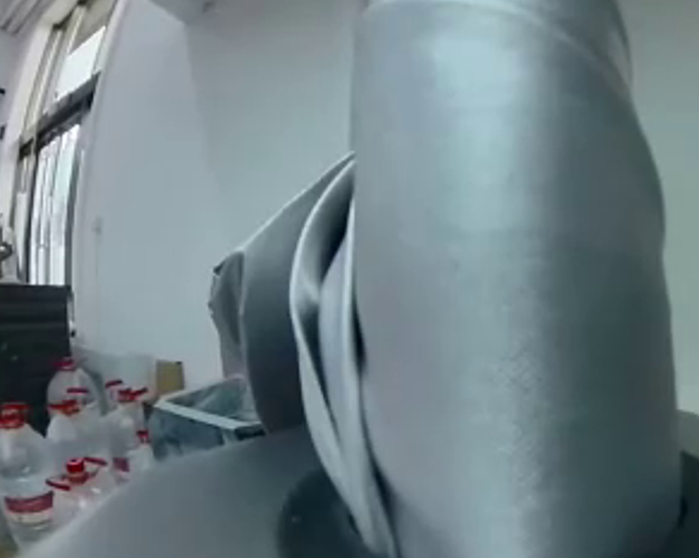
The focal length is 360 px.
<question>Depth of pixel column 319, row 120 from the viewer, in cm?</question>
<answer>145.8</answer>
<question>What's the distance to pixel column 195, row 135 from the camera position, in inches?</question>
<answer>74.4</answer>
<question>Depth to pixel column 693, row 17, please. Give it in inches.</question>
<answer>30.3</answer>
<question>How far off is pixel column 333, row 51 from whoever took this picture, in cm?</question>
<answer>143.6</answer>
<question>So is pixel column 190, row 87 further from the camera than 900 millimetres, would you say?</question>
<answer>Yes</answer>
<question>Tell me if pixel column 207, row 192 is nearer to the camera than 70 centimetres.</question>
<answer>No</answer>
